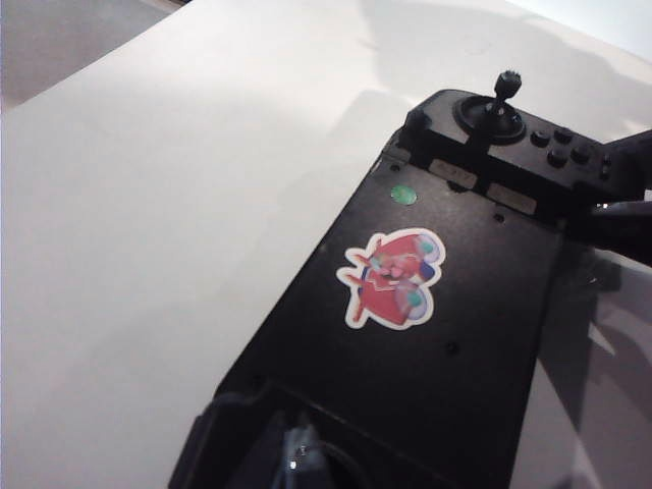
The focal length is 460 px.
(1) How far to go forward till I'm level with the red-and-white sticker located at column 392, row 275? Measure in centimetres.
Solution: 7 cm
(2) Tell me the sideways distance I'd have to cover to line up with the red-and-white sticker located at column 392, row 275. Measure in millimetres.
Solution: Right 28 mm
